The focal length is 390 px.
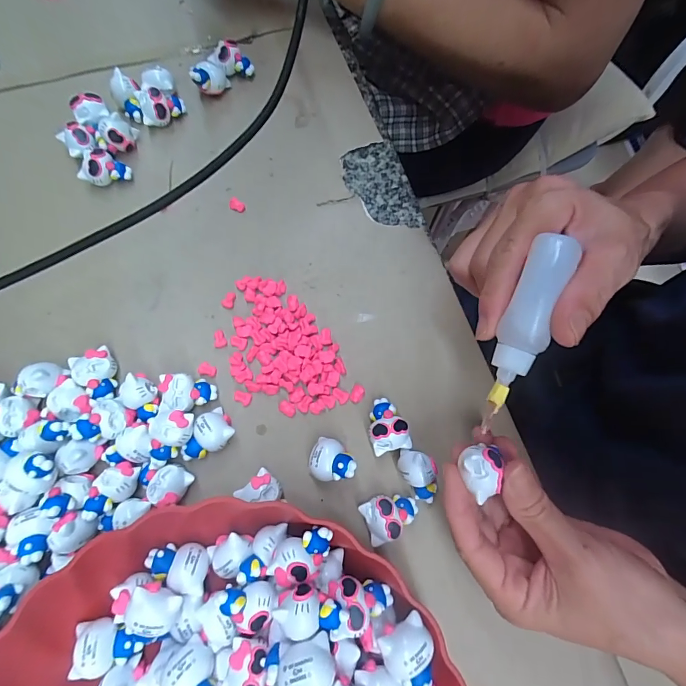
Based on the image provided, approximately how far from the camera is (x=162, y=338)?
0.28 m

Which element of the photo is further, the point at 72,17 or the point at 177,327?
the point at 72,17

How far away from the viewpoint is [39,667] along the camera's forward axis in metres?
0.21

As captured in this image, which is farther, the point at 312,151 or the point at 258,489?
the point at 312,151

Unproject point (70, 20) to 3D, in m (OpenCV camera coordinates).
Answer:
(-0.251, -0.297, 0.358)

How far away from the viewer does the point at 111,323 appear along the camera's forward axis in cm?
27.8

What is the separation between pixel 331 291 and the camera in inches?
11.50

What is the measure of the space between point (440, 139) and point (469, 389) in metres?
0.29

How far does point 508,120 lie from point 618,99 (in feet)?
0.79

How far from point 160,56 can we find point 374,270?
27.4 centimetres

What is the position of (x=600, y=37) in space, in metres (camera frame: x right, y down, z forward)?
(0.191, -0.227, 0.289)

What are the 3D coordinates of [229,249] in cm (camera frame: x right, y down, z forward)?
(-8.6, -7.1, 29.4)

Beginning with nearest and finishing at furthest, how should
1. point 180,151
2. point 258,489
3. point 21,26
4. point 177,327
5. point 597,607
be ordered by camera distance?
point 597,607, point 258,489, point 177,327, point 180,151, point 21,26

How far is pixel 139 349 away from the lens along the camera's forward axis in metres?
0.28

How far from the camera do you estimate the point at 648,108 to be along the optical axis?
566 mm

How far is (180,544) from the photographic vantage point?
0.761ft

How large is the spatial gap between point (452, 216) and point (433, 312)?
0.43 meters

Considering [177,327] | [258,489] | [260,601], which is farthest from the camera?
[177,327]

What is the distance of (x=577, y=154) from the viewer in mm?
592

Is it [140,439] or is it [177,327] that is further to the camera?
[177,327]

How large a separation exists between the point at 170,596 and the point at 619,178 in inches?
48.34

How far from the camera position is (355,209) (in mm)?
303

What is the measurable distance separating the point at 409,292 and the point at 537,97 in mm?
211
